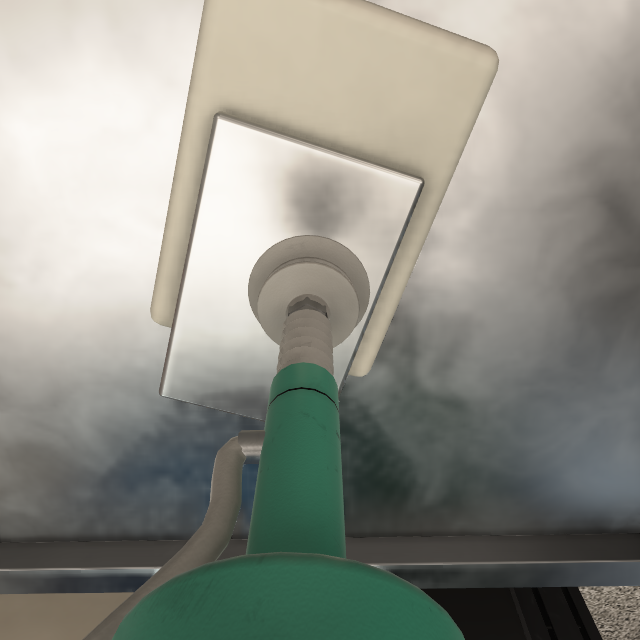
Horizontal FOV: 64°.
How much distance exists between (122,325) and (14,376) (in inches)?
3.36

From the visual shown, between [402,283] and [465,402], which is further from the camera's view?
[465,402]

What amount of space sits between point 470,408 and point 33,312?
11.14 inches

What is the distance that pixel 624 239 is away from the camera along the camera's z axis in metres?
0.290

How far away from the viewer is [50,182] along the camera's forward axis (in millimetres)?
276

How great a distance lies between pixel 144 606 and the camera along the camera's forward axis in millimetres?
64

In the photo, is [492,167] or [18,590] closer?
[492,167]

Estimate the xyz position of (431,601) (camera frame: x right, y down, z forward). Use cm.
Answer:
(1.4, 3.6, 6.6)

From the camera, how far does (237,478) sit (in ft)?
0.351

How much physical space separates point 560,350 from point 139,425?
281 millimetres

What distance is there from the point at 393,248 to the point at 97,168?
0.528 ft

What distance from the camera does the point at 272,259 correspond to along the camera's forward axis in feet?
0.596

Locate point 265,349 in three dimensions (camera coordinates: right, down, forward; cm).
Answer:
(-3.0, 1.6, 28.0)

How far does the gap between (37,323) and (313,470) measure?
277mm

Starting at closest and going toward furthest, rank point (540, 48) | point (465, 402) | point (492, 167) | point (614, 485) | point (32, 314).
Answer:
point (540, 48) → point (492, 167) → point (32, 314) → point (465, 402) → point (614, 485)

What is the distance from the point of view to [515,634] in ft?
2.076

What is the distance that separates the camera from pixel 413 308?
31.0cm

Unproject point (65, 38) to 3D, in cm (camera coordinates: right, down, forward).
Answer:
(-12.0, -13.3, 24.4)

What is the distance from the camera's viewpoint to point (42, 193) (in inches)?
10.97

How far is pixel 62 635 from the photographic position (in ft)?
3.953

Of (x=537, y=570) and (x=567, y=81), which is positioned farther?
(x=537, y=570)

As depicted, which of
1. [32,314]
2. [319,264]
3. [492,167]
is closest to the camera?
[319,264]

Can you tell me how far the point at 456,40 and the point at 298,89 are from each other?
7.0 cm
